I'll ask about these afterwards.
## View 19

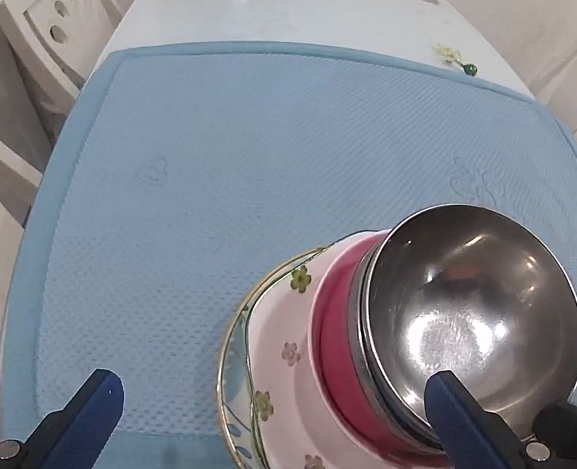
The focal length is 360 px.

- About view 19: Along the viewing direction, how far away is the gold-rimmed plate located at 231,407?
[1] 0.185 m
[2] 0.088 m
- 1
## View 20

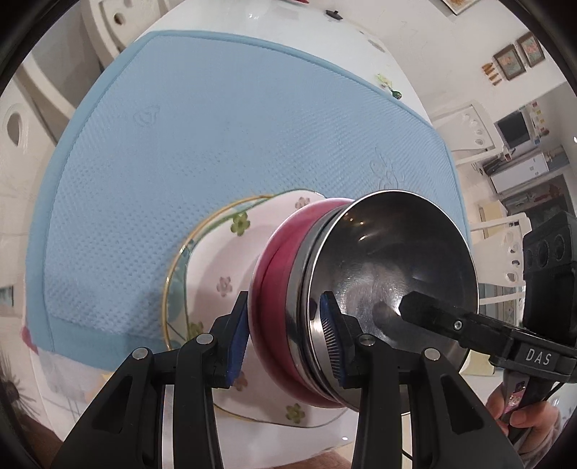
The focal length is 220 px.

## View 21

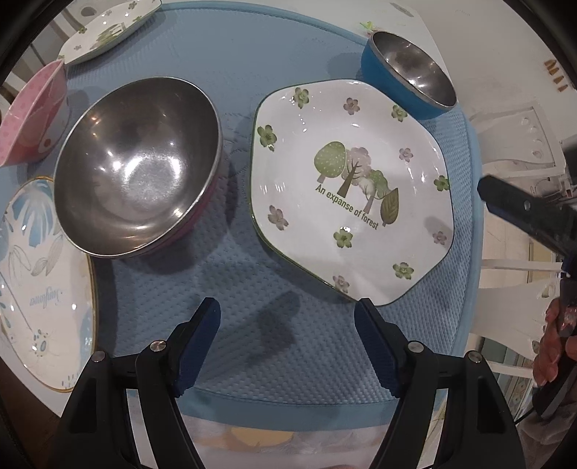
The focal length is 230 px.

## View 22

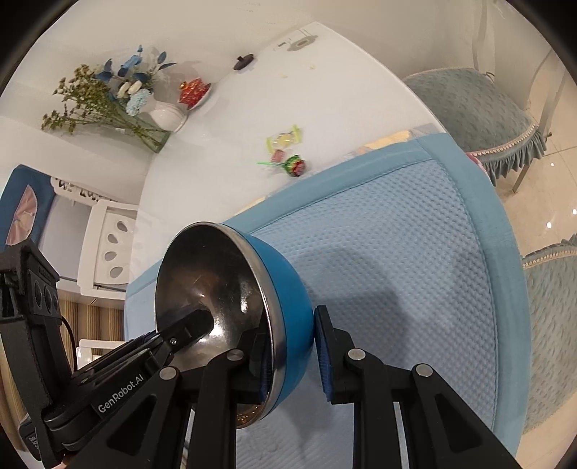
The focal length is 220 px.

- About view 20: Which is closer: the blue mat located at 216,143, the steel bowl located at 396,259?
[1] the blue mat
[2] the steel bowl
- 2
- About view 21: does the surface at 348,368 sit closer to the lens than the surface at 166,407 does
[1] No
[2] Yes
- 1
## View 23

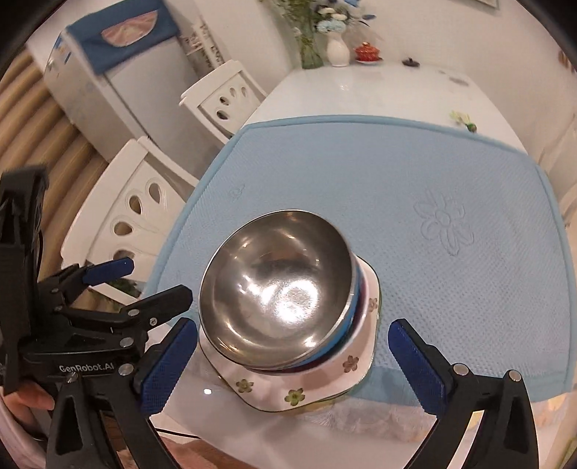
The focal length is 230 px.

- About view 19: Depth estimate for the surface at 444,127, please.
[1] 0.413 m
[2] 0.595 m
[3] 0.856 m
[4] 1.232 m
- 1
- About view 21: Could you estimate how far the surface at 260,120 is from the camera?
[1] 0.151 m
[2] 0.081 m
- 1
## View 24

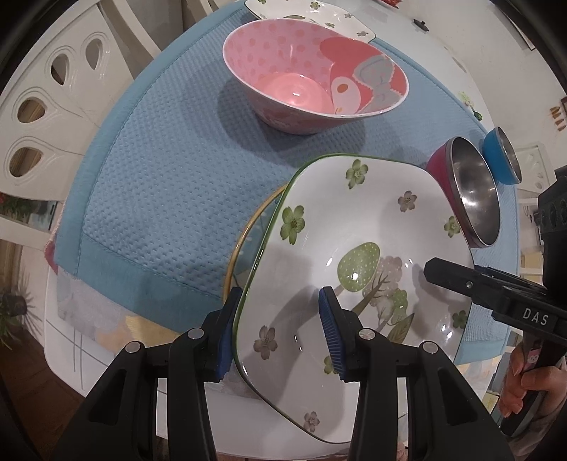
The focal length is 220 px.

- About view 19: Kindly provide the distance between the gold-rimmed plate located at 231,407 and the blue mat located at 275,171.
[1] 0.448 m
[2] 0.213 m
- 2
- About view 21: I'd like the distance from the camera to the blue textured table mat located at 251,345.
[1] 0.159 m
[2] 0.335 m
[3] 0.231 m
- 1
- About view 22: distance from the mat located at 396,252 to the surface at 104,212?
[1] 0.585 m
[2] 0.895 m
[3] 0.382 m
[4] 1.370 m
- 2
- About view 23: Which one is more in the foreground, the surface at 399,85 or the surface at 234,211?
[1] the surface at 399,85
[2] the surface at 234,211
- 2
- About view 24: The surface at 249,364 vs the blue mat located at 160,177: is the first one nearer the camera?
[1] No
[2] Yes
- 2
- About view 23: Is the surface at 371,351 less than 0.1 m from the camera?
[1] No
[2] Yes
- 1
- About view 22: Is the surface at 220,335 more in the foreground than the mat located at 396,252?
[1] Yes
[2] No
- 1
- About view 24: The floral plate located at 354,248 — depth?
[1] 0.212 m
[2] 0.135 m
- 2
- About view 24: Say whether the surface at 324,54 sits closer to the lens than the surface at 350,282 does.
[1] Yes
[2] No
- 2
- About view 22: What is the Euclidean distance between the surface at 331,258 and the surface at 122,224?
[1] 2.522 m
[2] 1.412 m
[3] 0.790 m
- 3
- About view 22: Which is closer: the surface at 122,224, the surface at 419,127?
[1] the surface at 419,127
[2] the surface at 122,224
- 1
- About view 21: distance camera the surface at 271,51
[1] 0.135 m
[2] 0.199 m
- 2
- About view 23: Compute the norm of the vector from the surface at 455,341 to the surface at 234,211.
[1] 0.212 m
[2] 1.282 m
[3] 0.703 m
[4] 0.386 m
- 4
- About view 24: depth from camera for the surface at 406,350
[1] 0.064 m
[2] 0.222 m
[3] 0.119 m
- 1
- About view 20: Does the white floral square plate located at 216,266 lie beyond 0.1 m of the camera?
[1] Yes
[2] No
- 1
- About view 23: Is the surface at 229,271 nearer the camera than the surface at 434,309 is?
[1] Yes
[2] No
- 1
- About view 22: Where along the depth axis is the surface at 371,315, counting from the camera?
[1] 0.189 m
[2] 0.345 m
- 1
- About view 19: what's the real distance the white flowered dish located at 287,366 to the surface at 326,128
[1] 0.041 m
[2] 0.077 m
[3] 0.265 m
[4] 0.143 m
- 3
